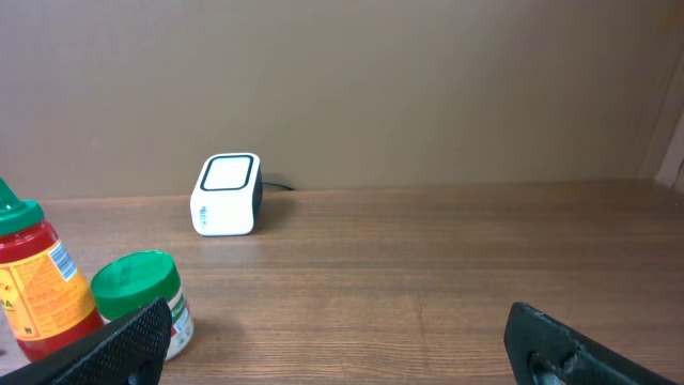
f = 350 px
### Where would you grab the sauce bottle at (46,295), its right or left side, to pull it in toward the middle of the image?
Right

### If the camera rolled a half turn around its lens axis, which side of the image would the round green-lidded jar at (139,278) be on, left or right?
Right

